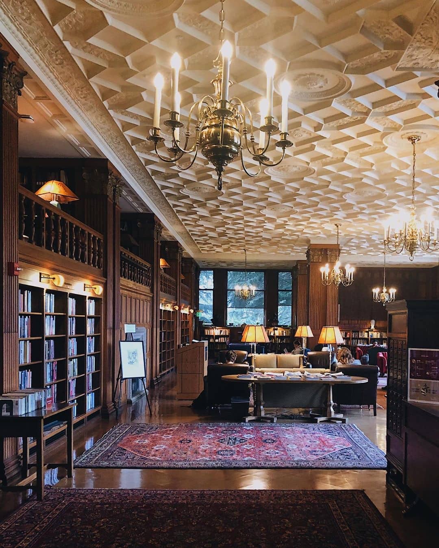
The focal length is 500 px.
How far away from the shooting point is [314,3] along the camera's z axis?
420 cm

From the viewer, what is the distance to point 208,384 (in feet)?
29.7

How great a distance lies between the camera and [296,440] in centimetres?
681

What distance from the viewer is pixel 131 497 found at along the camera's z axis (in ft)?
14.7

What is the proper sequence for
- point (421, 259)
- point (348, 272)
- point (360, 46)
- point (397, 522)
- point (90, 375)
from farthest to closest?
point (421, 259) > point (348, 272) > point (90, 375) > point (360, 46) > point (397, 522)

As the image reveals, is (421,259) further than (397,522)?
Yes

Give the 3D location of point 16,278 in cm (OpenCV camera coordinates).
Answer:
(-201, 5, 492)

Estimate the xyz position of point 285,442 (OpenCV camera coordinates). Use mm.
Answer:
(889, 2271, 6672)

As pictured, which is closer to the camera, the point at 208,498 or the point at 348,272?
the point at 208,498

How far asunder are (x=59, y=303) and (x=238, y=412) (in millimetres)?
3430

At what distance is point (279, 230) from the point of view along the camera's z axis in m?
14.7

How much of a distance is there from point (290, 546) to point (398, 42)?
4.41 meters

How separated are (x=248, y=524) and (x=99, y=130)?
215 inches

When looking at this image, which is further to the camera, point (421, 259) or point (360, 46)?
point (421, 259)

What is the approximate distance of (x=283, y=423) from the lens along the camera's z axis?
8094 millimetres

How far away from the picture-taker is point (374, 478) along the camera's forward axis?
16.9 ft

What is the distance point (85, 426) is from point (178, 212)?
6.34 metres

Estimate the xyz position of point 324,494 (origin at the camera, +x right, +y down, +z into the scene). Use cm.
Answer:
(98, 206, 463)

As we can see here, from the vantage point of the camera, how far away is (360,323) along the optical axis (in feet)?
69.6

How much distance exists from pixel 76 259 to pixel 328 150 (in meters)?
4.23

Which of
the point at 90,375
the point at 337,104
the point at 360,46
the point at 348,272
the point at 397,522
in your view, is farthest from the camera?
the point at 348,272

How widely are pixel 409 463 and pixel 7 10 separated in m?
5.31

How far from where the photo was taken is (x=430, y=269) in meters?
20.8
